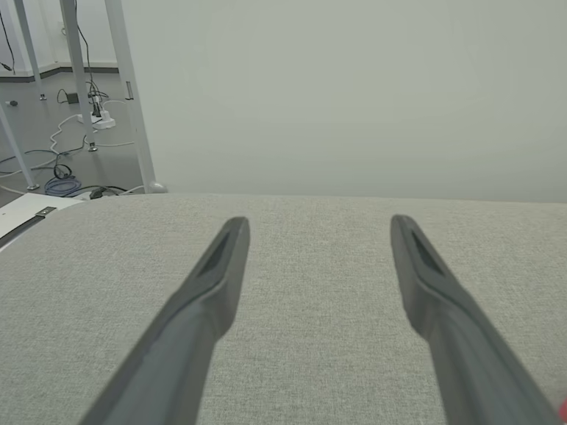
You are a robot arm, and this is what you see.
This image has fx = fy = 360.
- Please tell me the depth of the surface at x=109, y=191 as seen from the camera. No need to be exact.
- approximately 122 centimetres
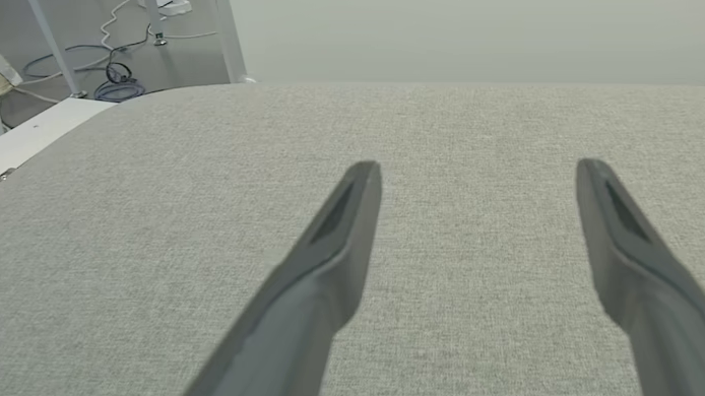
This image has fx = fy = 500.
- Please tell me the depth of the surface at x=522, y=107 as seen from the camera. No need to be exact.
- approximately 40 centimetres
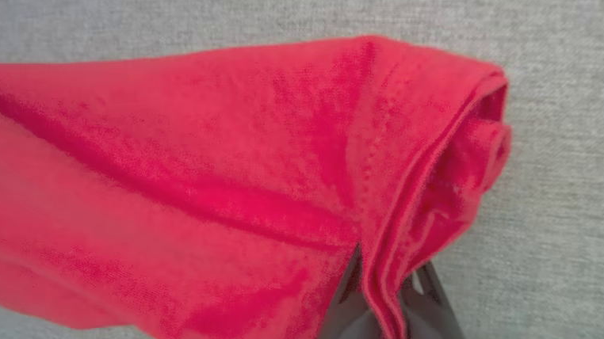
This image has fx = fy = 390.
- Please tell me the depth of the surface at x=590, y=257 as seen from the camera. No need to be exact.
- approximately 9 centimetres
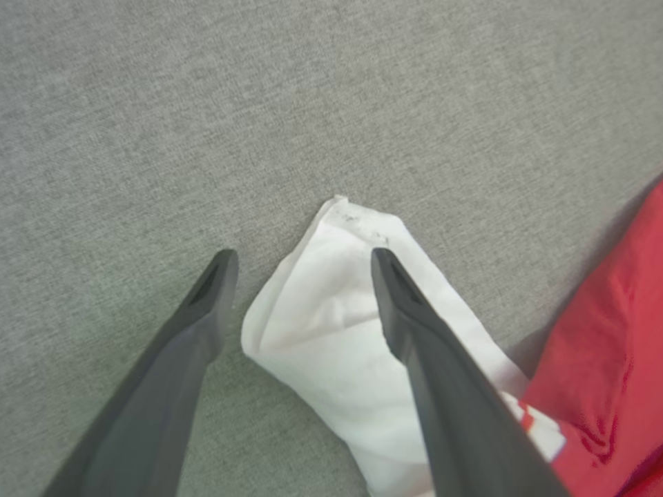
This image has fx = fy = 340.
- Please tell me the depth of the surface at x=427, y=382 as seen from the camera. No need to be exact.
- approximately 7 centimetres
